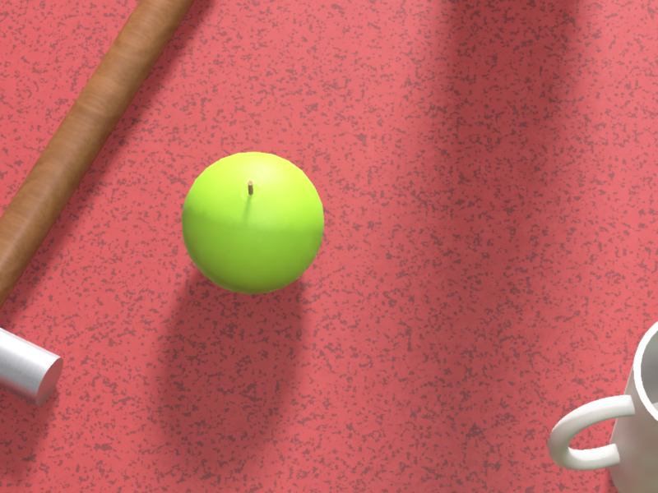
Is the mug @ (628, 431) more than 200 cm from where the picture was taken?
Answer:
no
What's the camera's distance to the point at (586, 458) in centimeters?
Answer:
The point at (586, 458) has a depth from the camera of 112.0 cm.
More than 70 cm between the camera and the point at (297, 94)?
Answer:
yes
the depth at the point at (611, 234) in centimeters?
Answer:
In this image, the depth of the point at (611, 234) is roughly 120.8 cm.
